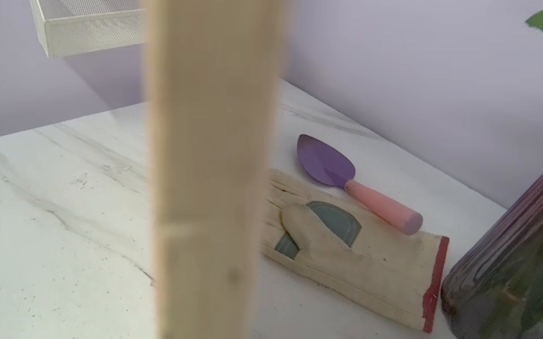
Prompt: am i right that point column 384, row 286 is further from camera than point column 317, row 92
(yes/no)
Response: no

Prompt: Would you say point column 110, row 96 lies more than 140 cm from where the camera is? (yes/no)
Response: no

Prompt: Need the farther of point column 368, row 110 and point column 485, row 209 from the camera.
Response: point column 368, row 110

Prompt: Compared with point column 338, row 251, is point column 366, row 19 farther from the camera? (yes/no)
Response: yes

